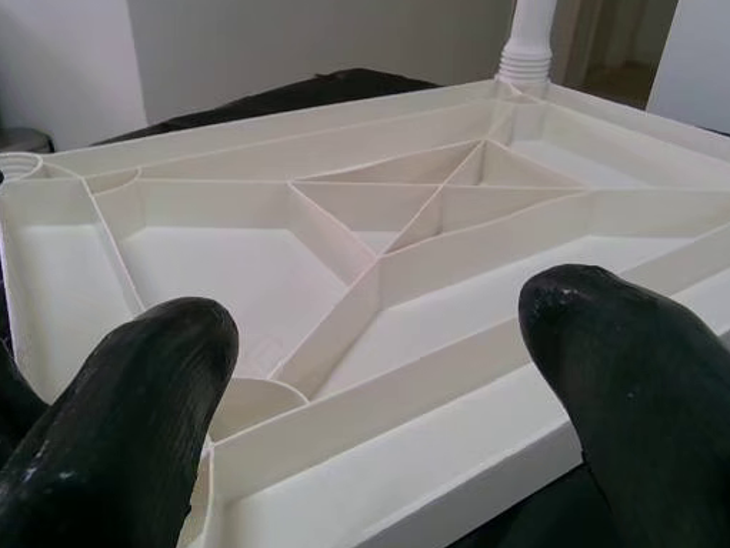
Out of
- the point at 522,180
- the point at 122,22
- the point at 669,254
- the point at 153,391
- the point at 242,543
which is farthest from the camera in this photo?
the point at 122,22

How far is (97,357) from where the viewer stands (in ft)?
0.239

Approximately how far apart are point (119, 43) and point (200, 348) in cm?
91.0

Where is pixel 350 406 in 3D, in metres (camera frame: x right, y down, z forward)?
(-0.004, 0.039, 0.174)

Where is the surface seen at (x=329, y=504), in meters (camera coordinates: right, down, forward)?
(-0.010, 0.064, 0.161)

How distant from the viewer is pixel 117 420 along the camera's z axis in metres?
0.064

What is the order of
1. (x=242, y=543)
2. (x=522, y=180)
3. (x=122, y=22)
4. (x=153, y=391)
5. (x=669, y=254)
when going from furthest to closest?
(x=122, y=22) > (x=522, y=180) > (x=669, y=254) > (x=242, y=543) > (x=153, y=391)

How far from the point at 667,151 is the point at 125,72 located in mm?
769

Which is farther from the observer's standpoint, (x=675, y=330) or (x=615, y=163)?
(x=615, y=163)

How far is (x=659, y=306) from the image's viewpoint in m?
0.081

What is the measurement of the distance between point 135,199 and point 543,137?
310 mm

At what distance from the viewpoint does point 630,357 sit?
0.249 ft

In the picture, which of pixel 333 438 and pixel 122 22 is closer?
pixel 333 438

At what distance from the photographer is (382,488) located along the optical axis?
0.545 feet

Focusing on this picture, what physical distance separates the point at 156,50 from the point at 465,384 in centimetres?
83.4

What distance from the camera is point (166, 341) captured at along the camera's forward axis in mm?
77

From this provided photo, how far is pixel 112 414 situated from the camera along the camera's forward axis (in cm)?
6.4

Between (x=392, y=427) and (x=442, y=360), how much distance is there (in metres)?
0.026

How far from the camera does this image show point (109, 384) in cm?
6.7

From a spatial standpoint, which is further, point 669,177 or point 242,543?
point 669,177

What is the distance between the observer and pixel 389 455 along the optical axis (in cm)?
17.6

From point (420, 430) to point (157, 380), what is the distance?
0.128m

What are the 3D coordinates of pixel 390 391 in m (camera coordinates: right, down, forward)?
(0.008, 0.036, 0.180)
